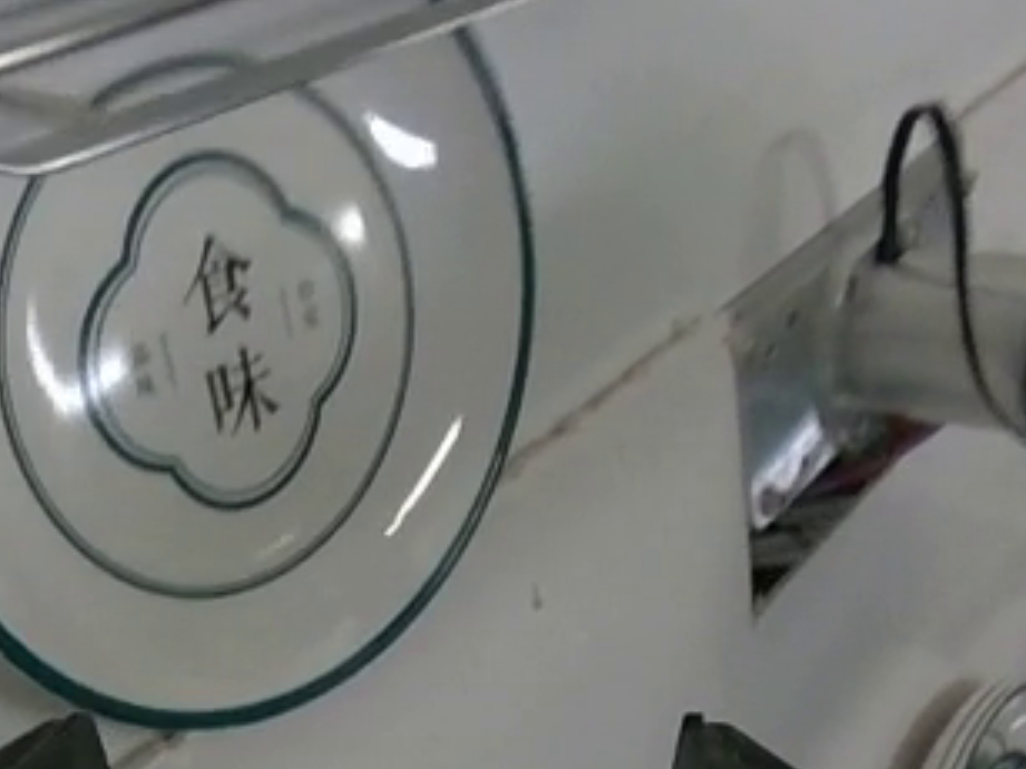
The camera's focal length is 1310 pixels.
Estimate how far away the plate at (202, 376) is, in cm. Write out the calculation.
True size ≈ 13.0 cm
Edges: (162, 138), (296, 705)
Size in the image = √((296 - 162)² + (705 - 138)²) = 583 px
Distance from the camera = focal length · true size / size in the image = 1310 · 13.0 / 583 = 29.2 cm
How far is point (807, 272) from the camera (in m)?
0.488
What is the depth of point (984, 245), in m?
0.619
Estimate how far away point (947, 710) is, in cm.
72.7
